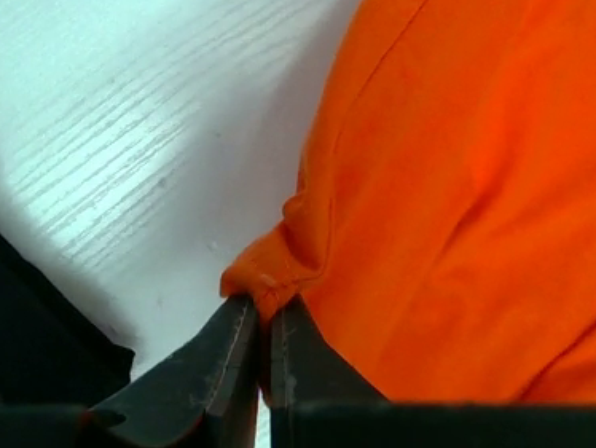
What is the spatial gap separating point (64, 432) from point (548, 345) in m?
0.240

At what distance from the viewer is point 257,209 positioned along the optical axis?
0.232 meters

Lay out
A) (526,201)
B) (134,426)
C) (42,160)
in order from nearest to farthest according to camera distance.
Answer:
(134,426) < (42,160) < (526,201)

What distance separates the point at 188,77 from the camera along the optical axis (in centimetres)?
22.0

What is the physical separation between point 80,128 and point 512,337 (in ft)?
0.594

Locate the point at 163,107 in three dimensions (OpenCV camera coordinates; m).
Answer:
(-0.048, -0.041, 0.221)

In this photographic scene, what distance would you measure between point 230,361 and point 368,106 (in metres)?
0.149

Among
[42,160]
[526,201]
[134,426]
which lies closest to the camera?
[134,426]

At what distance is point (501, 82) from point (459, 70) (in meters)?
0.018

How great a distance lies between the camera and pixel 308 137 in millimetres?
226

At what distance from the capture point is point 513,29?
22.7 centimetres

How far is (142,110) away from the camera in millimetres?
221

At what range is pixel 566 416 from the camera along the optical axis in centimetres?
3.4

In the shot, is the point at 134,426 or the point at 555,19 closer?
the point at 134,426

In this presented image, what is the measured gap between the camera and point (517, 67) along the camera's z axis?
0.232 m

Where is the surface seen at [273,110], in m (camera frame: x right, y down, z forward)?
(-0.009, -0.041, 0.226)

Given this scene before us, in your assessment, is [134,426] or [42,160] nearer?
[134,426]

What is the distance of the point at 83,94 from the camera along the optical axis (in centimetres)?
21.7

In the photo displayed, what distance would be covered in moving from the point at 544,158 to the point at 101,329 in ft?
0.594

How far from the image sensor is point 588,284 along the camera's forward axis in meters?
0.247

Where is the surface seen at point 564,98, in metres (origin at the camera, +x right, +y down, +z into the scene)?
(0.102, -0.048, 0.238)
